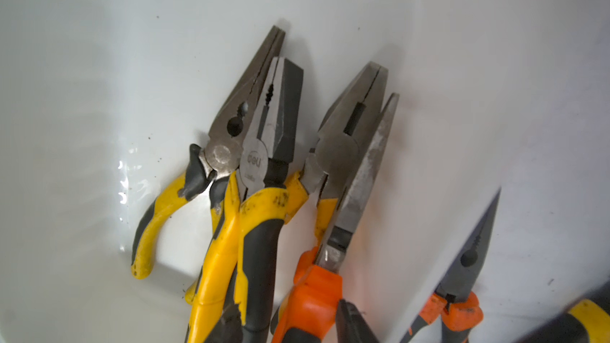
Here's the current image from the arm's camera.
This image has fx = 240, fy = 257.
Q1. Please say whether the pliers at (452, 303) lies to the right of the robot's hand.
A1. Yep

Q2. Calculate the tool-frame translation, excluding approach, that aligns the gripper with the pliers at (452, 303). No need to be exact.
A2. 94 mm to the right and 35 mm down

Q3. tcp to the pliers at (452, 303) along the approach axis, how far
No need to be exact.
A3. 34 mm

